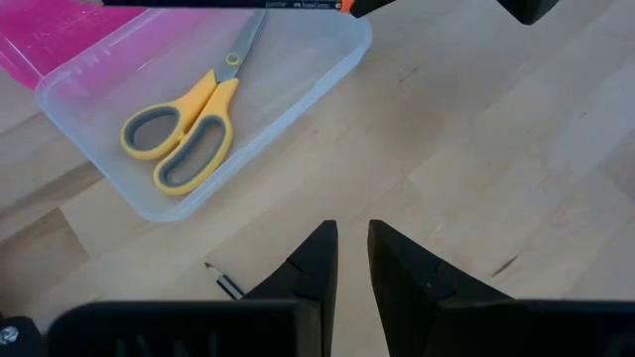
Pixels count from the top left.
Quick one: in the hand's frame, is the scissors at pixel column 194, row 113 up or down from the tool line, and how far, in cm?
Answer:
It's 2.1 cm up in the gripper's frame.
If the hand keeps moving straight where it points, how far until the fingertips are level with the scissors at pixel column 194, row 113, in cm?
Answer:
About 15.2 cm, forward only.
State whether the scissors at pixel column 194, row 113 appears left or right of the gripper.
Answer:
Hmm, left.
